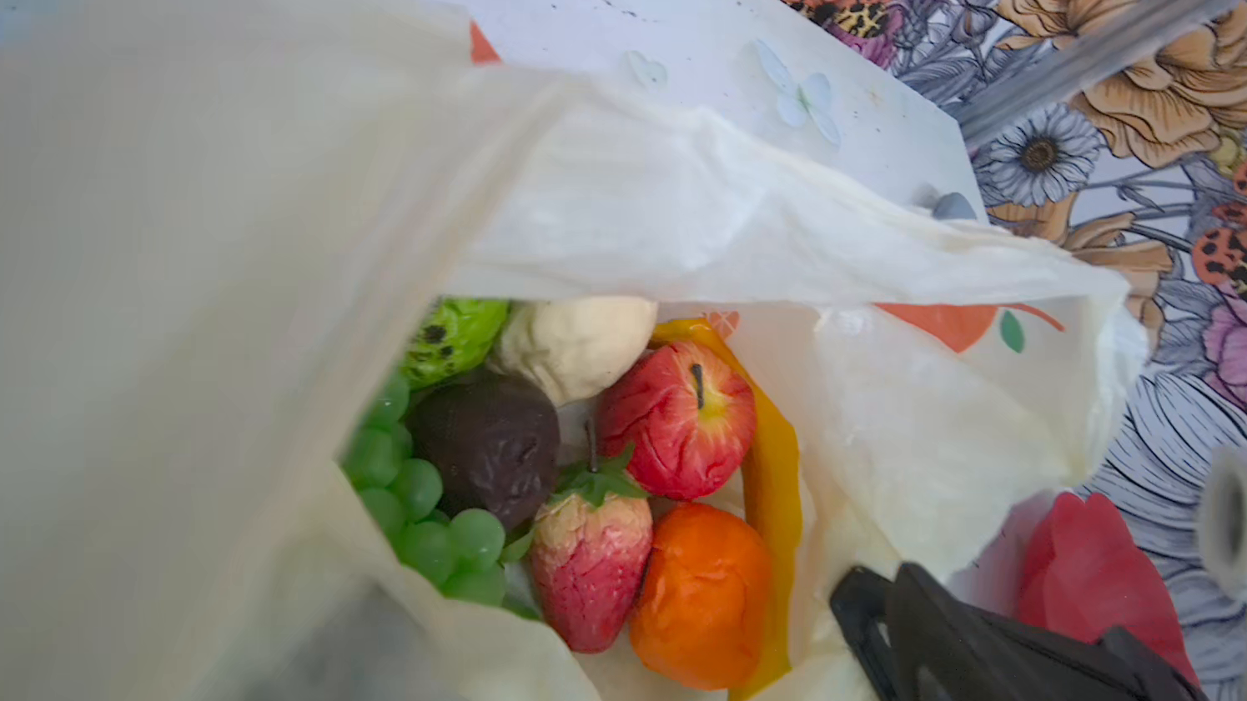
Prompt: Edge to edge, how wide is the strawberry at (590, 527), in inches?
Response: Best guess: 1.9 in.

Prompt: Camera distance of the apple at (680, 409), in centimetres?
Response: Its depth is about 24.6 cm.

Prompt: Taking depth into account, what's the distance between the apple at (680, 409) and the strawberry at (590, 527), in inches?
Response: It comes to 2.3 in.

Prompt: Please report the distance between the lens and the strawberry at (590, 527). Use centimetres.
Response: It's 22.1 cm away.

